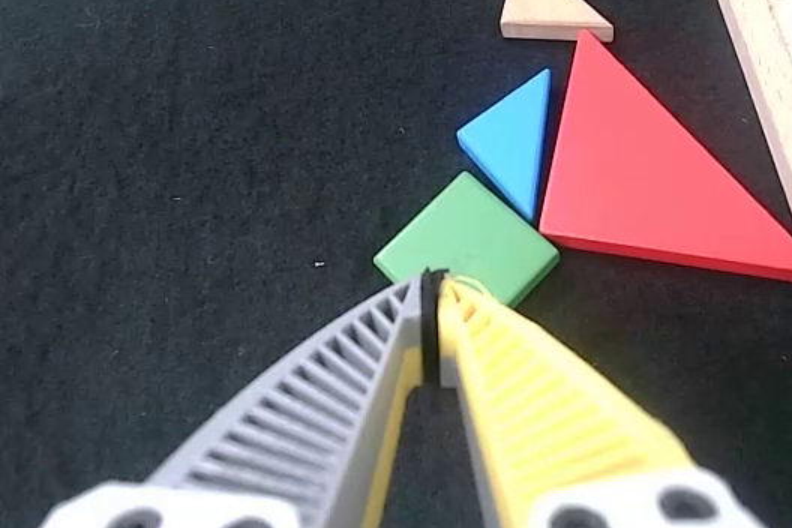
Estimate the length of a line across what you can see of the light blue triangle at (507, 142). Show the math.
Actual size: about 2.5 cm
Opposite edges: (456, 138), (545, 146)
Size in pixels = sqrt((545 - 456)^2 + (146 - 138)^2) = 89 px
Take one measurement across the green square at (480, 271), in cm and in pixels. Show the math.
Actual size: about 3.5 cm
Opposite edges: (420, 211), (515, 306)
Size in pixels = sqrt((515 - 420)^2 + (306 - 211)^2) = 134 px
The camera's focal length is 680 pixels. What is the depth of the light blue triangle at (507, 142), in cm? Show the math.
Depth = focal length * actual size / size in pixels = 680 * 2.5 / 89 = 19.1 cm
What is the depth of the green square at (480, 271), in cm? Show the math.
Depth = focal length * actual size / size in pixels = 680 * 3.5 / 134 = 17.8 cm
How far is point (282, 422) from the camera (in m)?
0.09
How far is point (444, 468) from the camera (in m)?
0.16
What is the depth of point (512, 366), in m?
0.11
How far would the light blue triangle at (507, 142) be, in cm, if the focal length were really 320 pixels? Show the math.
Depth = focal length * actual size / size in pixels = 320 * 2.5 / 89 = 9.0 cm
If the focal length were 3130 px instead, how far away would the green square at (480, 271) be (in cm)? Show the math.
Depth = focal length * actual size / size in pixels = 3130 * 3.5 / 134 = 81.8 cm
